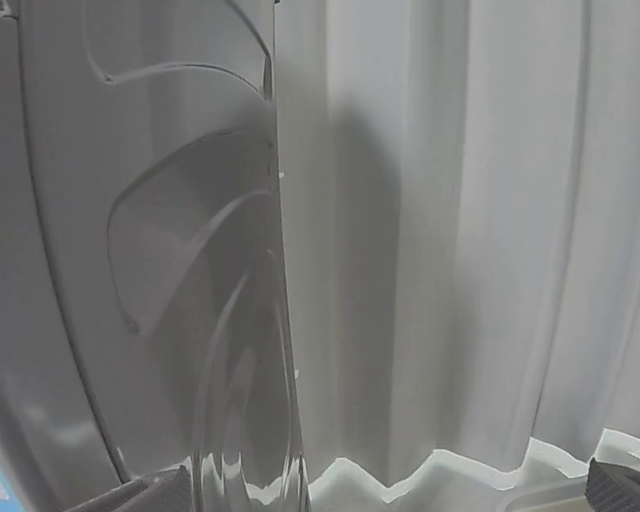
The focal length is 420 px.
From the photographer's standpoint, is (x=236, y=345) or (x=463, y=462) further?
(x=463, y=462)

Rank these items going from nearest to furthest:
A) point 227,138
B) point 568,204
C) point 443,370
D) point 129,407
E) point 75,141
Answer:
point 75,141 < point 129,407 < point 227,138 < point 568,204 < point 443,370

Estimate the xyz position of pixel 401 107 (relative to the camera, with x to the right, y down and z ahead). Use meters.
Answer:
(0.103, -0.195, 0.530)

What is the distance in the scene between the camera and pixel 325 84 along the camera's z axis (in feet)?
1.949

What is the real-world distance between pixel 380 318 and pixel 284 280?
25.0cm

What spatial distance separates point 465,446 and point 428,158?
58.1 centimetres

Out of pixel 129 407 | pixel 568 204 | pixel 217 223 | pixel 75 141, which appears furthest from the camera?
pixel 568 204

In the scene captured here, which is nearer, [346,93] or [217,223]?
[217,223]

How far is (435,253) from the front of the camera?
0.631 m

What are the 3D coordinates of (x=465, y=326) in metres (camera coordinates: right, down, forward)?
(0.251, 0.123, 0.701)

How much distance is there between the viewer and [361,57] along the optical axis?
0.554m

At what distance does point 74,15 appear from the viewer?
0.312ft

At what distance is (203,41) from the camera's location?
0.200m

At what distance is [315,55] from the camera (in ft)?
1.868

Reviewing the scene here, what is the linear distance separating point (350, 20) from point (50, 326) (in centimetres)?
58.2

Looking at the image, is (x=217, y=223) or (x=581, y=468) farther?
(x=581, y=468)

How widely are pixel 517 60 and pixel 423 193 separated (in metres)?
0.246

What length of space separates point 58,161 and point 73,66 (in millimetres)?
26

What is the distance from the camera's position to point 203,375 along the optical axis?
0.198 metres

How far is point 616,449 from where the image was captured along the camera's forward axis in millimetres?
748

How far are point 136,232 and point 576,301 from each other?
29.51 inches

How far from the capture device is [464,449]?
0.778m

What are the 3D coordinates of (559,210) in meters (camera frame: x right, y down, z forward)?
(0.350, -0.068, 0.561)
